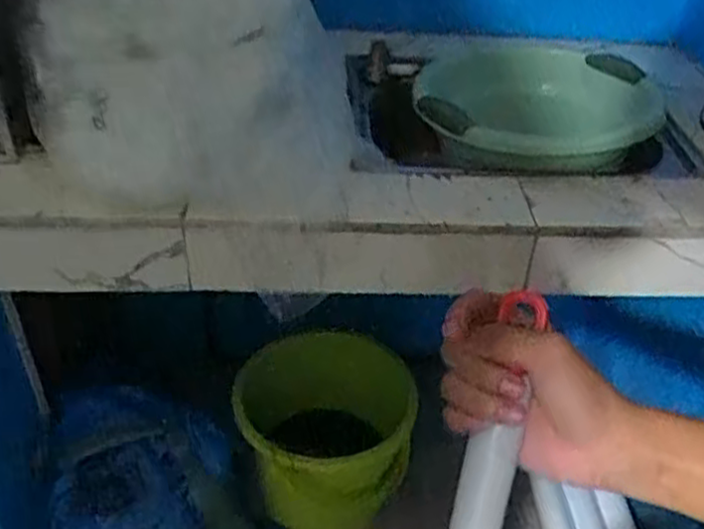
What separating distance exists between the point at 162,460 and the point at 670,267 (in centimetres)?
81.8

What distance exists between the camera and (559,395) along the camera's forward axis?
406mm

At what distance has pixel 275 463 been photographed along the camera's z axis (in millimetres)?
1256

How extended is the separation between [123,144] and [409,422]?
2.402 feet

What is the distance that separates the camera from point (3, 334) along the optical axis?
94.6 centimetres

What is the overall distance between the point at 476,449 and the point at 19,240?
61.3 cm

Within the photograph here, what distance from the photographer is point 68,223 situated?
831mm

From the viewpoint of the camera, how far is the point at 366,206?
2.811 ft

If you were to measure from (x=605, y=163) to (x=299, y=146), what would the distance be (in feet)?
1.58

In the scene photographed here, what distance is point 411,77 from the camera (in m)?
1.13

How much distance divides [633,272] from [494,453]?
554mm

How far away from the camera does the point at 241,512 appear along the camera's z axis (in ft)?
4.29

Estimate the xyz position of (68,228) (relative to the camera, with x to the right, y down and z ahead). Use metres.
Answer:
(-0.312, -0.040, 0.836)

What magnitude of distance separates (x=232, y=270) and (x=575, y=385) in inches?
21.25

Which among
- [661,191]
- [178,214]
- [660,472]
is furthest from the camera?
[661,191]

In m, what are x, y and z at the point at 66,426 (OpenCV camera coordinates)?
(-0.416, 0.235, 1.108)

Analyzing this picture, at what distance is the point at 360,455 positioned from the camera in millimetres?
1282

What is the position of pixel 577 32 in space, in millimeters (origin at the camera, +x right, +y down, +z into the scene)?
(358, -368, 1172)

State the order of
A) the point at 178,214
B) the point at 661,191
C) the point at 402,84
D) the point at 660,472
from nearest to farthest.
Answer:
the point at 660,472
the point at 178,214
the point at 661,191
the point at 402,84

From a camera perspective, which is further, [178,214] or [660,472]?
[178,214]

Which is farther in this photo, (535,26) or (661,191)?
(535,26)

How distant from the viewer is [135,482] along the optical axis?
1214 millimetres

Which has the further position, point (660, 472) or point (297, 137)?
point (297, 137)
